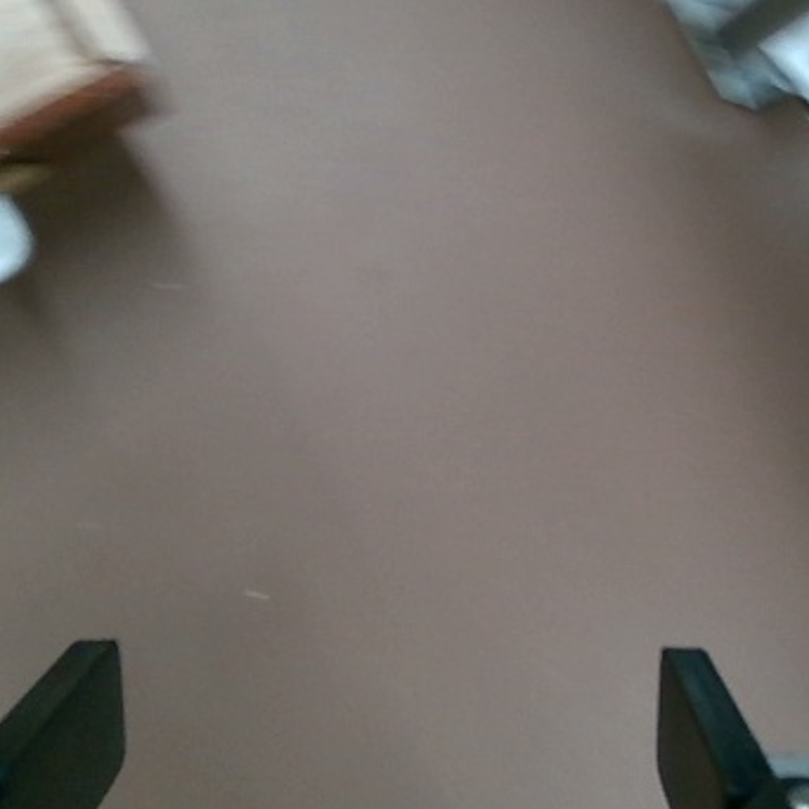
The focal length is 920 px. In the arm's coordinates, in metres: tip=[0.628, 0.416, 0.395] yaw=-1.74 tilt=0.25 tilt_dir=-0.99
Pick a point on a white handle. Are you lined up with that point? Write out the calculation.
White handle: pixel (5, 240)
Where the gripper would land: (314, 474)
Offset right in the image ≈ -0.139 m
Offset up in the image ≈ 0.116 m
Image right, in the arm's axes = (cos(yaw), sin(yaw)) = (cos(-1.74), sin(-1.74)) = (-0.168, -0.986)
Image up, in the arm's axes = (-sin(yaw), cos(yaw)) = (0.986, -0.168)
Move = offset right * image right + offset up * image up = -0.139 * (-0.168, -0.986) + 0.116 * (0.986, -0.168) = (0.138, 0.118) m
Goal = tip + move = (0.628, 0.416) + (0.138, 0.118) = (0.766, 0.534) m
Length of the move = sqrt(0.138^2 + 0.118^2) = 0.182 m
Lined up (within 0.02 m)? 0.182 >= 0.02, so no
